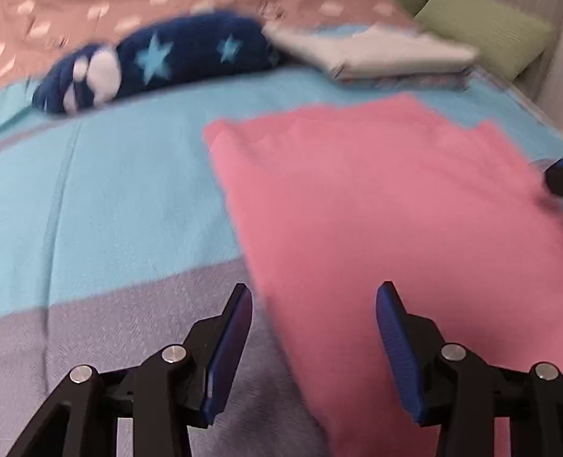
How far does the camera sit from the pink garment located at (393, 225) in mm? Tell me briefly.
Maybe 176 millimeters.

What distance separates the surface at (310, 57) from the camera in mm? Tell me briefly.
332 millimeters or so.

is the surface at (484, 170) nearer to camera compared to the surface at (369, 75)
yes

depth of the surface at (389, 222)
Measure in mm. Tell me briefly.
Somewhere near 177 millimeters.

